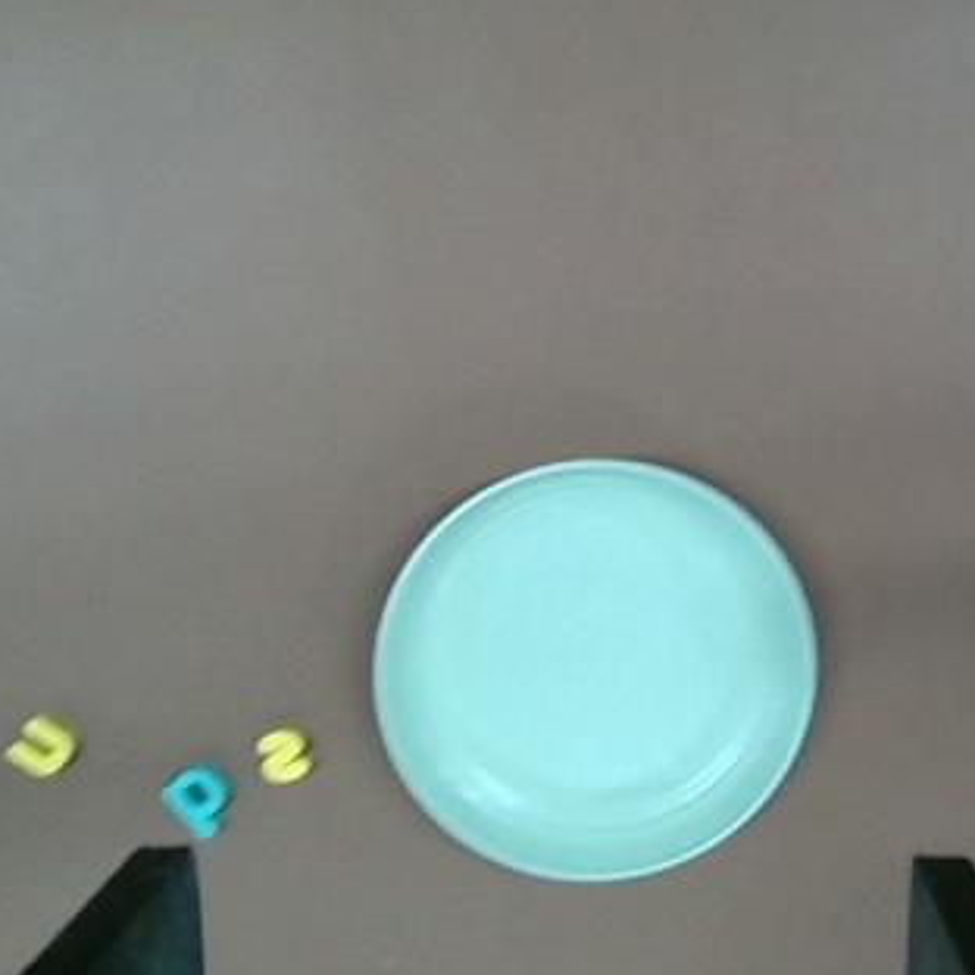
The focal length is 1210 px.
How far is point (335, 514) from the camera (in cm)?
55.6
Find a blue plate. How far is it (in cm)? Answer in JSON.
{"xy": [598, 648], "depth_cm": 56.9}
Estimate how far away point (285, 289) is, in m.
0.539
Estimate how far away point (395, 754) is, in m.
0.543
